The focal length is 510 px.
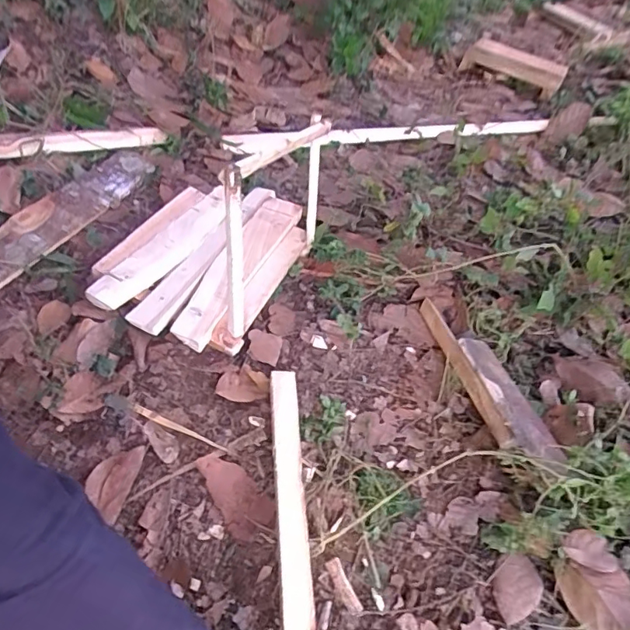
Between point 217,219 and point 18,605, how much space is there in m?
0.727

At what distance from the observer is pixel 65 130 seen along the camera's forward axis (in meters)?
0.997

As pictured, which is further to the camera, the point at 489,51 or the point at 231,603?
the point at 489,51

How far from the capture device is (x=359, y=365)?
0.802 metres

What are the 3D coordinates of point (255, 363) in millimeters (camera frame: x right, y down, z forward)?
(-88, 73, 761)

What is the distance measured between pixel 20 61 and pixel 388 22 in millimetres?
975

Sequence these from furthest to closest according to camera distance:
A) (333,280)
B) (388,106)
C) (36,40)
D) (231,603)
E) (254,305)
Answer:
(388,106) > (36,40) > (333,280) > (254,305) > (231,603)

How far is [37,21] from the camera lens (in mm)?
1140

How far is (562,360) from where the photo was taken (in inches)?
31.05

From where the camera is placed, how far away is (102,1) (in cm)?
120.1

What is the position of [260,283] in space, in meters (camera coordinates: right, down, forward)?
(-0.087, -0.049, 0.814)

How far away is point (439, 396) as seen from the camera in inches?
29.58

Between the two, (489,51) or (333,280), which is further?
(489,51)

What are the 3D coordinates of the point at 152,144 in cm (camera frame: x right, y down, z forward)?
(-33.7, -35.2, 106.4)

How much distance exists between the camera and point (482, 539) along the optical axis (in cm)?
60.8

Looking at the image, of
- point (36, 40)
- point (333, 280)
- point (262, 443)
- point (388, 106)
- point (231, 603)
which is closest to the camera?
point (231, 603)

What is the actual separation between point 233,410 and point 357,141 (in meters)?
0.741

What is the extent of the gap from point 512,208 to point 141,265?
2.159 feet

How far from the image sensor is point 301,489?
0.609 metres

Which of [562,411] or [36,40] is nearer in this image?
[562,411]

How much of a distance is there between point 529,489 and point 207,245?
607 millimetres

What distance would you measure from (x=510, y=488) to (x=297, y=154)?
0.804 m

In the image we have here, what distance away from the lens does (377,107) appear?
4.457 feet
